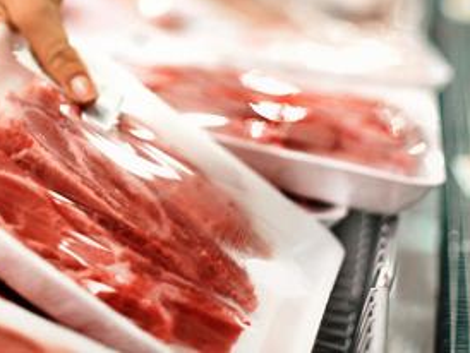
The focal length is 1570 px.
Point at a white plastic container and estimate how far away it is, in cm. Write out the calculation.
Location: (311, 163)
Opposite edges: (126, 50), (441, 184)
Apparent size = √((441 − 126)² + (184 − 50)²) = 342 px
Real size ≈ 22.0 cm
Distance from the camera = focal length × real size / apparent size = 1570 × 22.0 / 342 = 101.0 cm
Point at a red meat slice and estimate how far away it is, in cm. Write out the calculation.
Location: (292, 117)
Opposite edges: (141, 76), (422, 148)
Apparent size = √((422 − 141)² + (148 − 76)²) = 290 px
Real size ≈ 19.7 cm
Distance from the camera = focal length × real size / apparent size = 1570 × 19.7 / 290 = 106.7 cm
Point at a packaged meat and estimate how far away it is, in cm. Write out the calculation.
Location: (313, 132)
Opposite edges: (141, 77), (443, 173)
Apparent size = √((443 − 141)² + (173 − 77)²) = 317 px
Real size ≈ 21.0 cm
Distance from the camera = focal length × real size / apparent size = 1570 × 21.0 / 317 = 104.0 cm
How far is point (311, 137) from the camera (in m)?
1.031
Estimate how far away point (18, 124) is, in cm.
88.3
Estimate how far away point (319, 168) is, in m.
0.997
